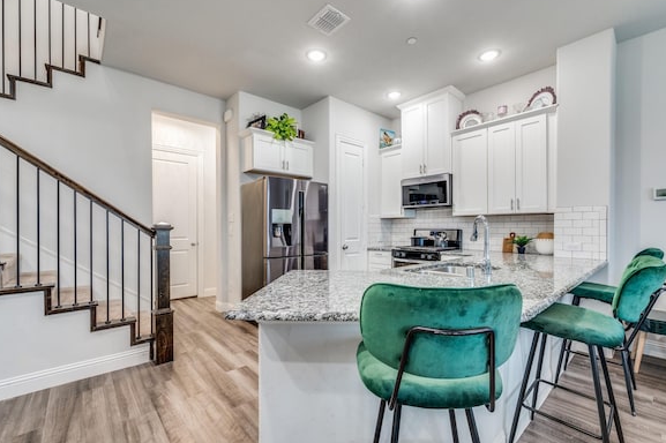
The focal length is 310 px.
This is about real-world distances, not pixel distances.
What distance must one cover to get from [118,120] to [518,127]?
13.7ft

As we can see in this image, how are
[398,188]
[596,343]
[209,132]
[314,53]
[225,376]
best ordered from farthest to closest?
[209,132] → [398,188] → [314,53] → [225,376] → [596,343]

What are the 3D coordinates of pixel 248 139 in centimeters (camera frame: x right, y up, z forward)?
(-100, 98, 374)

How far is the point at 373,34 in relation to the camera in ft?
8.74

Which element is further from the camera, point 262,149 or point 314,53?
point 262,149

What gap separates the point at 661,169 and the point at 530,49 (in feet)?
5.05

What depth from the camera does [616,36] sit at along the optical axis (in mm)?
2633

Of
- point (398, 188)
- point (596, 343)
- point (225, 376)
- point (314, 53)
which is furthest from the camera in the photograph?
point (398, 188)

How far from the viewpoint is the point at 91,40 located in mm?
3241

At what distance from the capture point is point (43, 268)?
2.93 metres

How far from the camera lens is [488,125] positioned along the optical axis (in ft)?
10.9

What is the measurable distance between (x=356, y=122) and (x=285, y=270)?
227 centimetres

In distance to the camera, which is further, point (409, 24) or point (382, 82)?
point (382, 82)

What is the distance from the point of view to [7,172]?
109 inches

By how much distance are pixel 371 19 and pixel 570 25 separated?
1657 millimetres

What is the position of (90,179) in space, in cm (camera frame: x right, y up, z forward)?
(-241, 42, 318)

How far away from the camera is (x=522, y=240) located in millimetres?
3085

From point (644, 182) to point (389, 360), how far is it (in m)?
3.17

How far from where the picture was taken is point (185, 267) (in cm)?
514

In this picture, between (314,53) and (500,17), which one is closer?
(500,17)

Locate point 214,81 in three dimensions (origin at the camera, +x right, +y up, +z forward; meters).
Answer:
(-1.35, 1.60, 3.62)

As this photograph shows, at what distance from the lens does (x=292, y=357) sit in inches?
51.2

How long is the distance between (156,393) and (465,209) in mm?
3416
